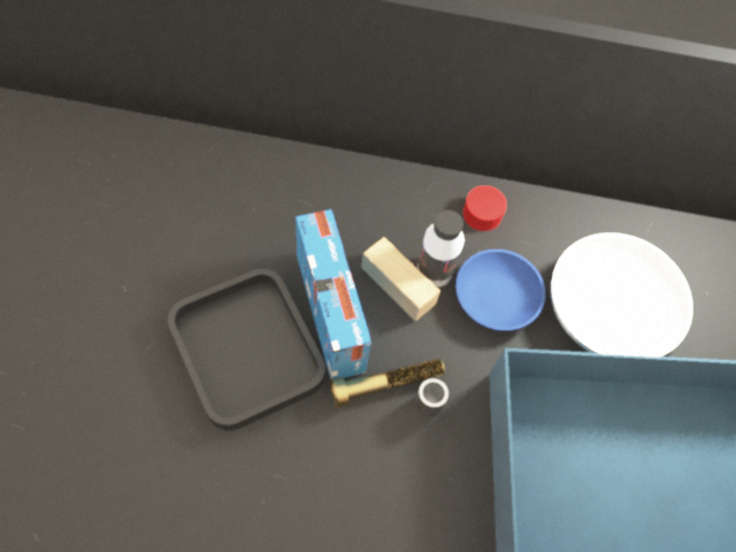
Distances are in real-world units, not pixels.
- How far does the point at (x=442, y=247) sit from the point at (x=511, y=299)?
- About 12.5 cm.
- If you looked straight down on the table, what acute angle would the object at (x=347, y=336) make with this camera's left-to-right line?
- About 74°.
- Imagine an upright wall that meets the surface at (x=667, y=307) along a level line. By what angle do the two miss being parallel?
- About 55°.
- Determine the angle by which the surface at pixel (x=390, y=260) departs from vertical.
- About 90°.
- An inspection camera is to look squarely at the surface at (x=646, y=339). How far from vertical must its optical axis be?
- About 27°.
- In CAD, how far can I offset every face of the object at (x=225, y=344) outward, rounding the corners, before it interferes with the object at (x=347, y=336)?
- About 0.4 cm.
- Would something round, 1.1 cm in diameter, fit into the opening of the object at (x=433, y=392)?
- Yes.
